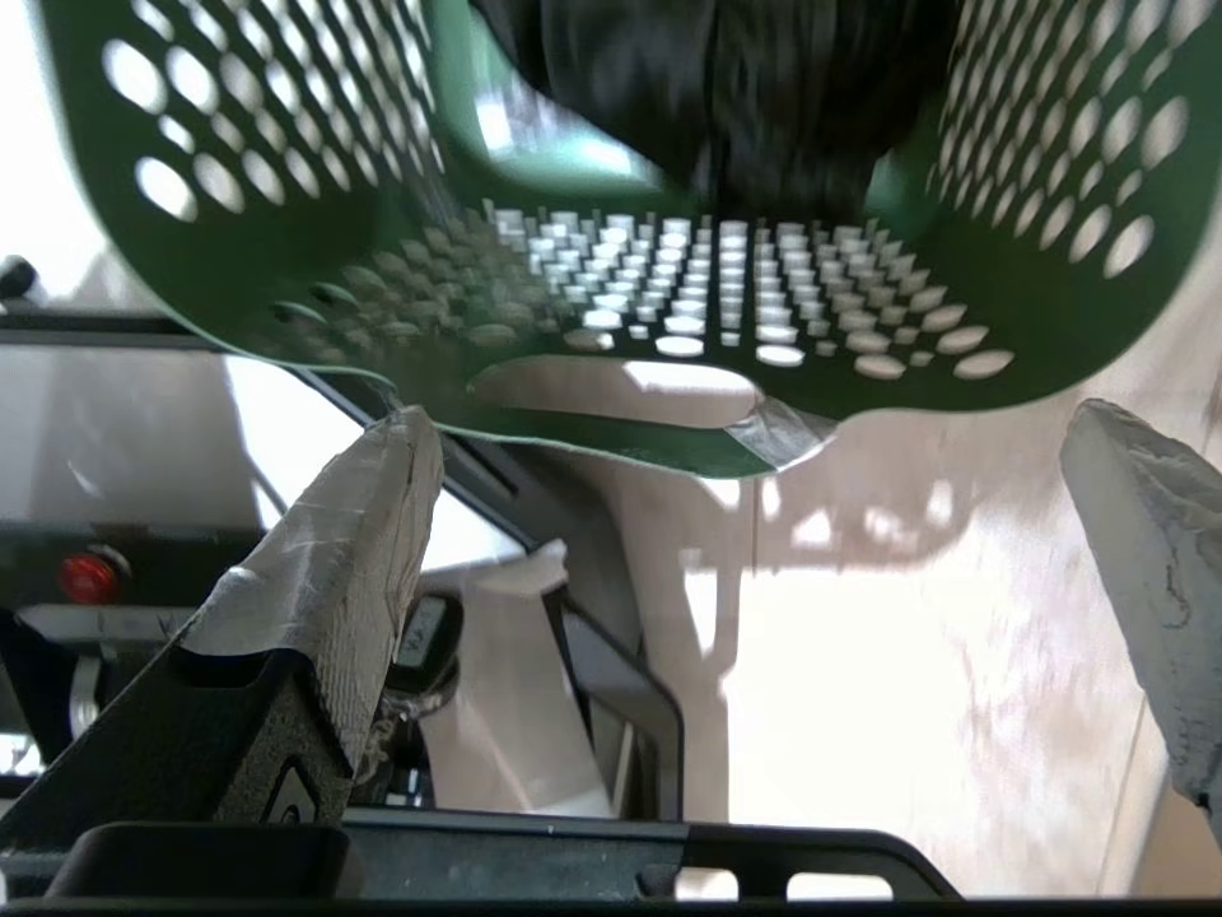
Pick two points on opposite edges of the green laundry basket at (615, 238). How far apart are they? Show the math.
Physical span ~ 37.3 cm
Edge pixels: (112, 238), (1198, 238)
Span in pixels = 1198 - 112 = 1086 px
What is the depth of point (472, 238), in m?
0.501
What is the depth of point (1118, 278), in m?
0.313
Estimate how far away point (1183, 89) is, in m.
0.281
